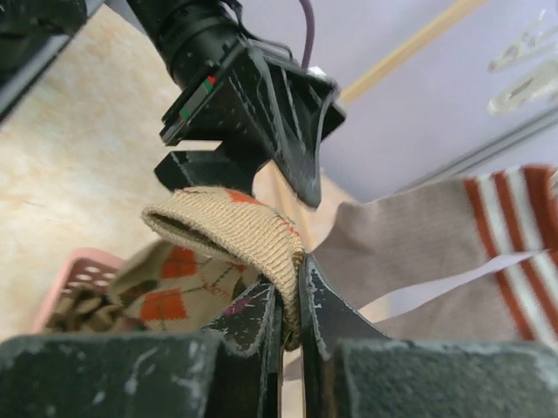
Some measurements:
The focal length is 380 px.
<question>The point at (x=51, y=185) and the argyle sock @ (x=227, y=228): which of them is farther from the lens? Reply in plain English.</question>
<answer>That's the point at (x=51, y=185).</answer>
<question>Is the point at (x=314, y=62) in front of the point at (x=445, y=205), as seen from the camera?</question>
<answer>no</answer>
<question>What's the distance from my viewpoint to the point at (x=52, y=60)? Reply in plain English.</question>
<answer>Roughly 0.467 m.</answer>
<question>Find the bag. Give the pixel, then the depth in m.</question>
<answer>I can't tell, because I don't see any bag.</answer>
